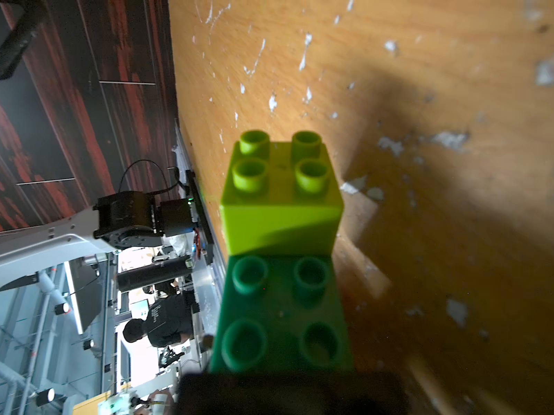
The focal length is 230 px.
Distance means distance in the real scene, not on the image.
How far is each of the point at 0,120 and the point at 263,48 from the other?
70.5 cm

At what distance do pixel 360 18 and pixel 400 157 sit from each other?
0.042 meters

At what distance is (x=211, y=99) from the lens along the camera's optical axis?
0.825 feet

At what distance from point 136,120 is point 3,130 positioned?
0.264 meters

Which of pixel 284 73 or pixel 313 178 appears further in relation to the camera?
pixel 284 73

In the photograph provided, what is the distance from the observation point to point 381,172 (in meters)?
0.073

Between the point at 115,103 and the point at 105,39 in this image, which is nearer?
the point at 105,39

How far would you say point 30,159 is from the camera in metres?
0.561

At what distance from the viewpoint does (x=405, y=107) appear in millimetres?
63

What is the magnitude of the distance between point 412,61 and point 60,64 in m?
0.700

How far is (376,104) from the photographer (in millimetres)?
70

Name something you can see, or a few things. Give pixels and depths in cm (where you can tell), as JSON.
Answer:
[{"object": "lime brick", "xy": [281, 201], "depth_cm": 6.7}, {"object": "black brick", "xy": [292, 394]}, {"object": "teal bar", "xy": [281, 316]}]

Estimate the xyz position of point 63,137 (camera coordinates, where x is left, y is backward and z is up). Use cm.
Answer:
(53.2, -56.5, 16.4)

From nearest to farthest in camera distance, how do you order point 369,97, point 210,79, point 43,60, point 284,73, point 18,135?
point 369,97 → point 284,73 → point 210,79 → point 43,60 → point 18,135

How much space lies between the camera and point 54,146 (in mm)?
569

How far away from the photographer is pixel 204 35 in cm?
23.2

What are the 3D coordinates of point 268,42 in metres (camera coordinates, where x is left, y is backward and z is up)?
(0.005, -0.121, 0.081)

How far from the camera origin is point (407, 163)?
65mm
